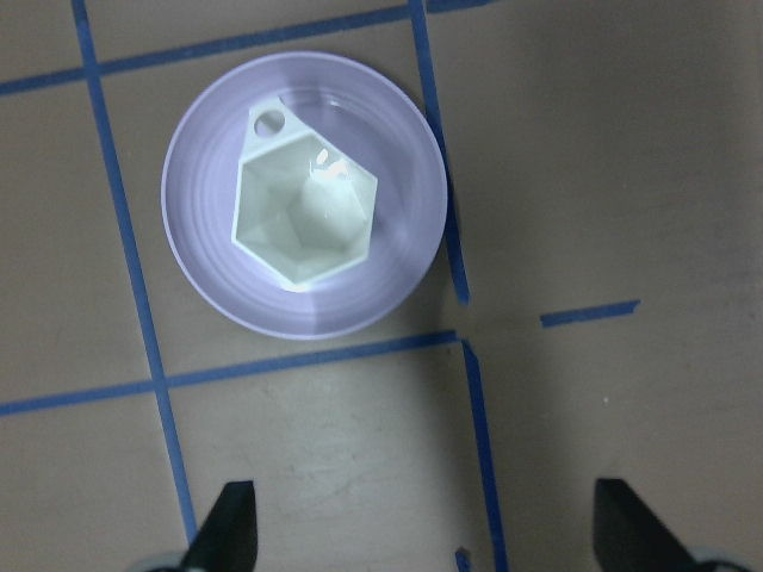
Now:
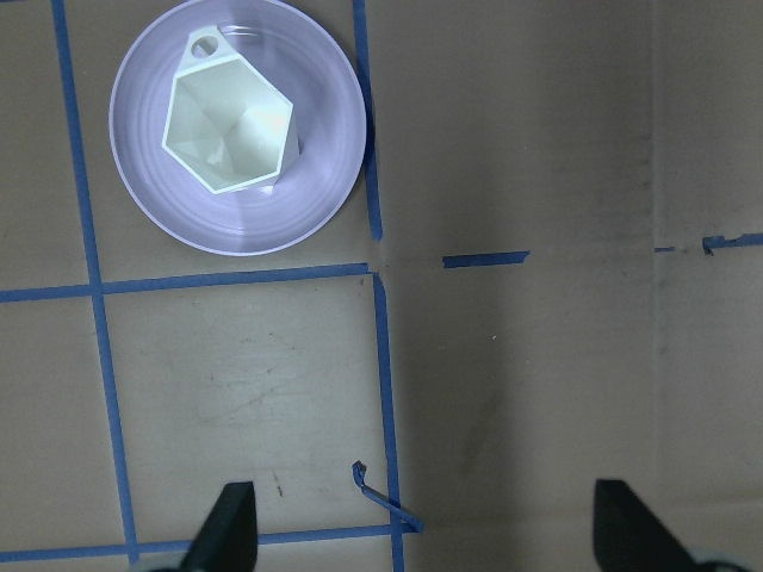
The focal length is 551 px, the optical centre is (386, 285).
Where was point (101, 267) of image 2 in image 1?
[164, 360]
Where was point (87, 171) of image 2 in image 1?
[140, 257]
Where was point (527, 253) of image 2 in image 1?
[637, 302]
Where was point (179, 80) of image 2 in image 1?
[245, 165]
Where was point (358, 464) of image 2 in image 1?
[461, 551]
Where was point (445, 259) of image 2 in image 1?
[543, 317]
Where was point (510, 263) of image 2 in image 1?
[619, 315]
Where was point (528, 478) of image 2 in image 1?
hidden
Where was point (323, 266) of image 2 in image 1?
[406, 338]
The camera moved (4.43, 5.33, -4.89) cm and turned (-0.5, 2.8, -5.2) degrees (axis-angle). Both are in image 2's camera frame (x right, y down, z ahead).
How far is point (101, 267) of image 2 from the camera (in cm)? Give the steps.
Same point in image 1: (164, 360)
Lens distortion: small
With the camera's turn undone = (164, 360) rotated by (0.5, -2.8, 5.2) degrees = (126, 335)
Disparity in y = 335 − 267 = 68 px
Pixels from centre = 335 − 285 = 50 px
Depth = (focal length × move down − pixels from centre × move ahead) ÷ disparity = (551 × 5.33 − 50 × (-4.89)) ÷ 68 = (2936.83 − (-244.5)) ÷ 68 = 3181.33 ÷ 68 = 46.8 cm
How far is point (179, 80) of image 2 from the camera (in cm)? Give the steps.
Same point in image 1: (245, 165)
Lens distortion: small
With the camera's turn undone = (245, 165) rotated by (0.5, -2.8, 5.2) degrees = (228, 145)
Disparity in y = 145 − 80 = 65 px
Pixels from centre = 145 − 285 = -140 px
Depth = (focal length × move down − pixels from centre × move ahead) ÷ disparity = (551 × 5.33 − (-140) × (-4.89)) ÷ 65 = (2936.83 − 684.6) ÷ 65 = 2252.23 ÷ 65 = 34.6 cm
